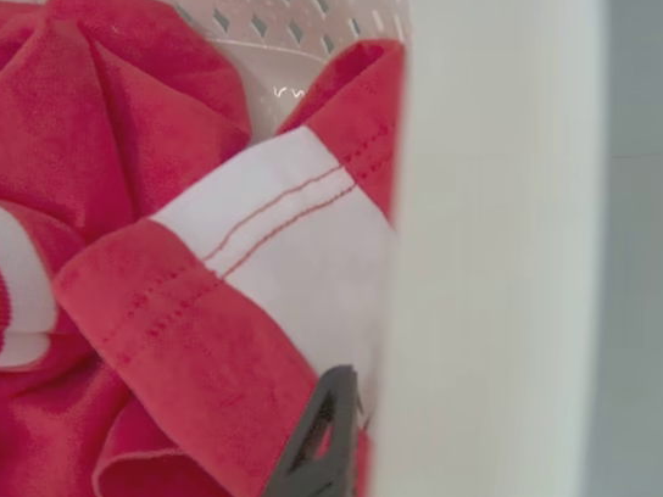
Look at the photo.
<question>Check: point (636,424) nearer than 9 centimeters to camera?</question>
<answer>No.</answer>
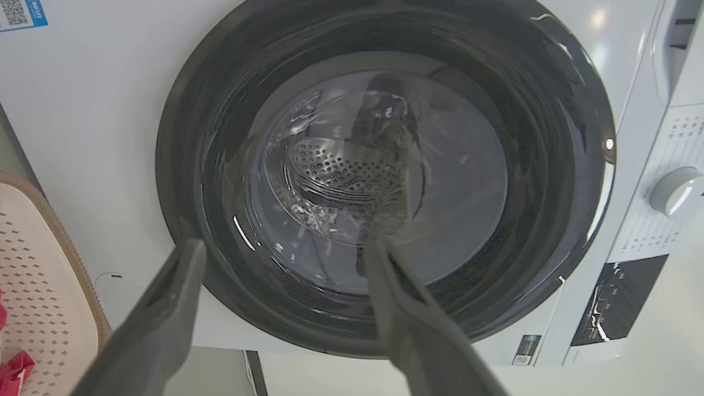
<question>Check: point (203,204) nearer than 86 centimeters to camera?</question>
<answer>Yes.</answer>
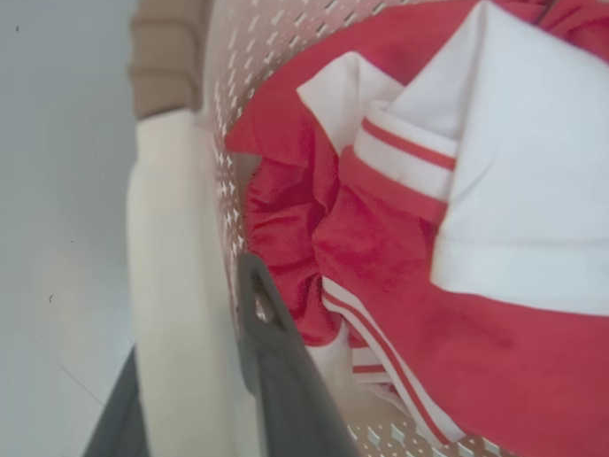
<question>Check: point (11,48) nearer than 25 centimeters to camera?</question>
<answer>Yes.</answer>
